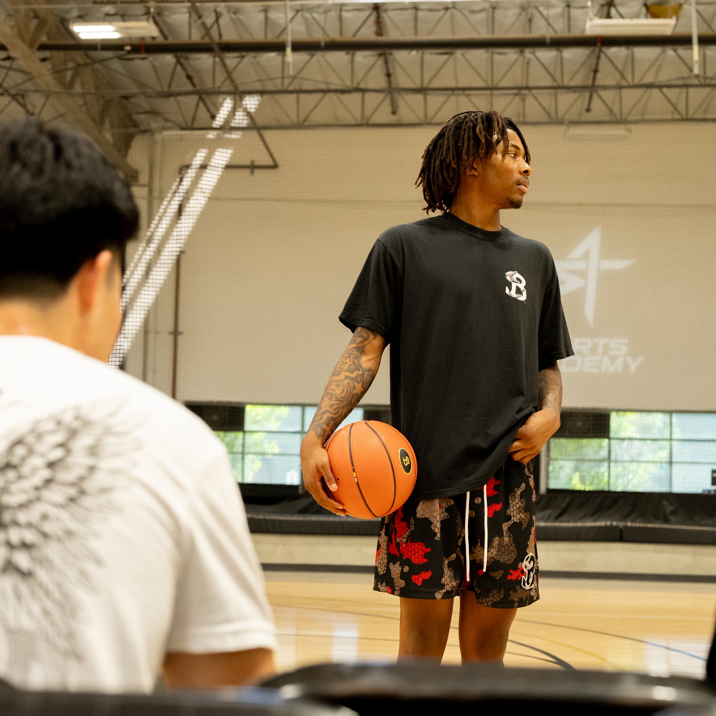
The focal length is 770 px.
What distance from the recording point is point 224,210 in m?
10.5

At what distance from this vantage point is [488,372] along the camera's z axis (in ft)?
6.38

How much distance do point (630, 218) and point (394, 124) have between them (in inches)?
133

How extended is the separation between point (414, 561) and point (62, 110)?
34.1ft

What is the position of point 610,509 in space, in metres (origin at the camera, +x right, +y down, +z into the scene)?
(2.88, 1.73, 8.82)

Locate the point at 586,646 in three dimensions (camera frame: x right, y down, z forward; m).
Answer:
(1.29, 1.63, 4.37)

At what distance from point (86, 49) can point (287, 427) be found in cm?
502

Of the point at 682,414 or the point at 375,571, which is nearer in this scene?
the point at 375,571

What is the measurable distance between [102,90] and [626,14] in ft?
21.5

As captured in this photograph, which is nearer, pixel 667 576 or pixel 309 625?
pixel 309 625

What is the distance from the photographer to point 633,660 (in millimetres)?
4012

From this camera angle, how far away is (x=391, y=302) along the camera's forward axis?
78.8 inches

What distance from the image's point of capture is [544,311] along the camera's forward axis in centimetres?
215

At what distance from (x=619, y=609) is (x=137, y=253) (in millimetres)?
7662

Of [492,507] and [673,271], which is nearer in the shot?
[492,507]

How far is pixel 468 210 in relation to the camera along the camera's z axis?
207 centimetres

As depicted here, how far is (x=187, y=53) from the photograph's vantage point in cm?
838

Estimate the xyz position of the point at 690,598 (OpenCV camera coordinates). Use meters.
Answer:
(2.78, 2.01, 6.45)

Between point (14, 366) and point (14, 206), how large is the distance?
15 cm

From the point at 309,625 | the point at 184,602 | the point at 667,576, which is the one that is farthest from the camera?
the point at 667,576

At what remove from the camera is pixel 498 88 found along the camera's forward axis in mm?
8430

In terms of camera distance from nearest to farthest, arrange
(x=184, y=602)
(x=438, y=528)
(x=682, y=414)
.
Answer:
(x=184, y=602) < (x=438, y=528) < (x=682, y=414)

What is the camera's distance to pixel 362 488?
1.86 metres
